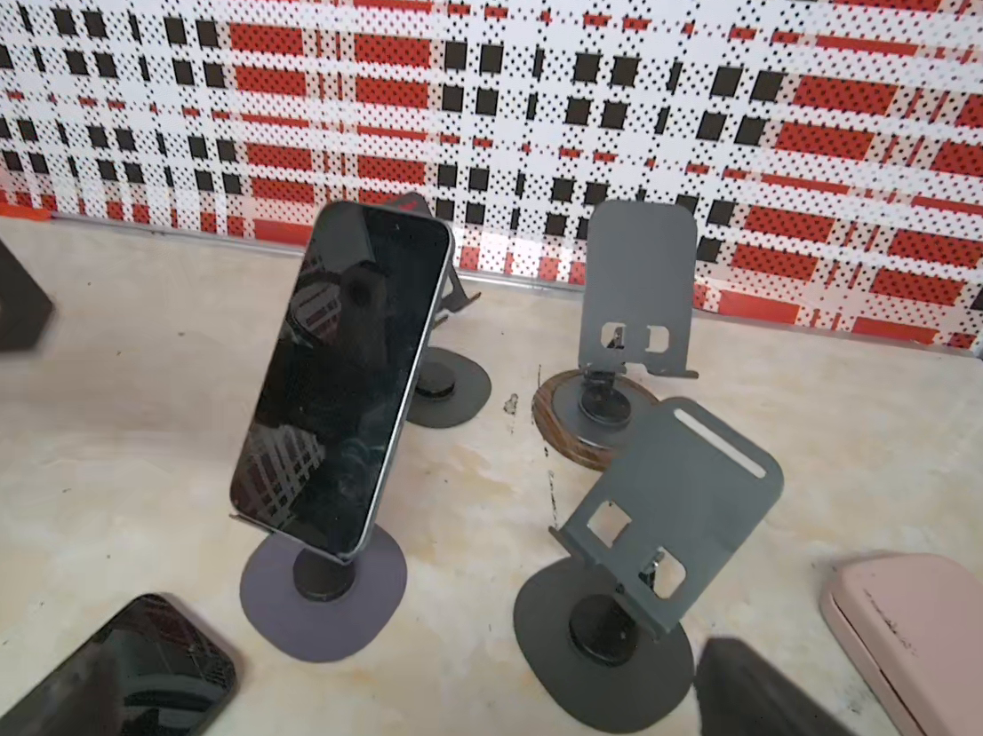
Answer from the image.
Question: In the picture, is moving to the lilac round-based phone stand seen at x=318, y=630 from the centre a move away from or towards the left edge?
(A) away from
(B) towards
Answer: B

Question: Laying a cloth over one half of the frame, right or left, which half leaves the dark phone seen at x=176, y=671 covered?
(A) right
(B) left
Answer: B

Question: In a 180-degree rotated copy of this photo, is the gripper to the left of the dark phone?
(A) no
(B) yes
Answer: B

